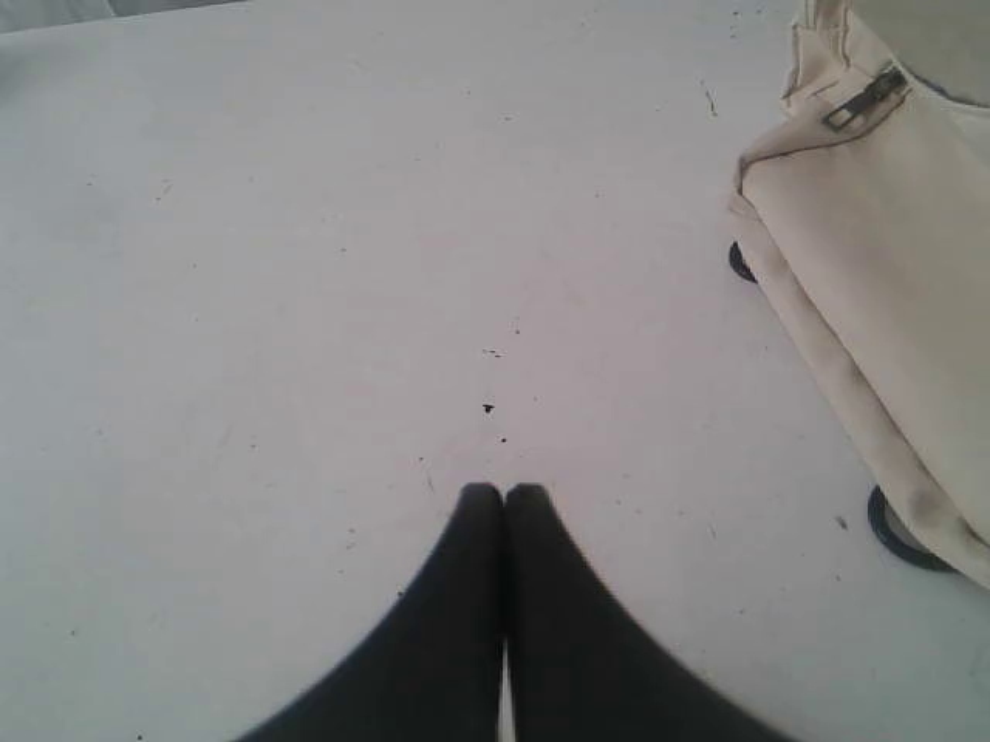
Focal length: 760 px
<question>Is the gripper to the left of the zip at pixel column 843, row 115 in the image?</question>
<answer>yep</answer>
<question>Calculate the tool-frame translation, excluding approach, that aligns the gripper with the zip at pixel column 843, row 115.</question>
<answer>right by 15.8 centimetres and up by 4.3 centimetres</answer>
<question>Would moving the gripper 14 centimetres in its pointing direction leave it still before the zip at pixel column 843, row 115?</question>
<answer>yep</answer>
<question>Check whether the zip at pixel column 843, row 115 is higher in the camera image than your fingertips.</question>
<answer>yep</answer>
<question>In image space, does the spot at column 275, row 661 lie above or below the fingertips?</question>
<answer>below</answer>
